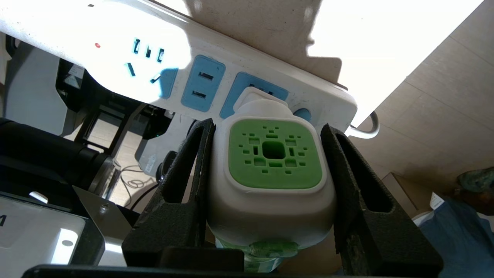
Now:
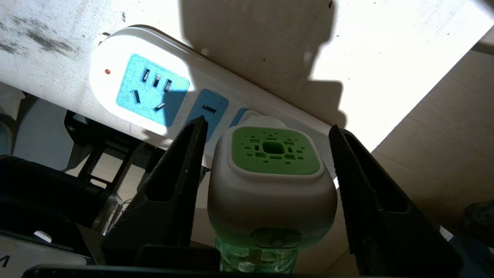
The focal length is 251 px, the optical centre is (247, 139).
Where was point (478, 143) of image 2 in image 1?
[478, 112]
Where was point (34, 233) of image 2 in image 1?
[30, 194]
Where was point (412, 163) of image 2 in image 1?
[410, 132]
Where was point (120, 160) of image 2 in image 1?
[116, 127]
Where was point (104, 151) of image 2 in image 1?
[98, 117]
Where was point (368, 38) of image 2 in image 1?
out of view
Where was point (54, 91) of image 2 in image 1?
[30, 38]
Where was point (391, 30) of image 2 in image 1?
out of view
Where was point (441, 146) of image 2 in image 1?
[441, 114]
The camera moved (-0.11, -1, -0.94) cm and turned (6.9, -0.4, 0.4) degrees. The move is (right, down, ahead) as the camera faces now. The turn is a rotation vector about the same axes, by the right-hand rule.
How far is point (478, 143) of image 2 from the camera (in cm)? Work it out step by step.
In image 1: (478, 112)
Lens distortion: small
With the camera's turn undone = (478, 112) rotated by (-6.9, 0.4, -0.4) degrees = (480, 141)
Parallax in x = 480 - 478 = 2 px, too small to triangulate
Depth ≈ 106.9 cm
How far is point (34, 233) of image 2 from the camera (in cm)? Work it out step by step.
In image 1: (30, 194)
Lens distortion: small
With the camera's turn undone = (30, 194) rotated by (-6.9, 0.4, -0.4) degrees = (26, 228)
Parallax in x = 26 - 34 = -8 px, too small to triangulate
Depth ≈ 28.7 cm
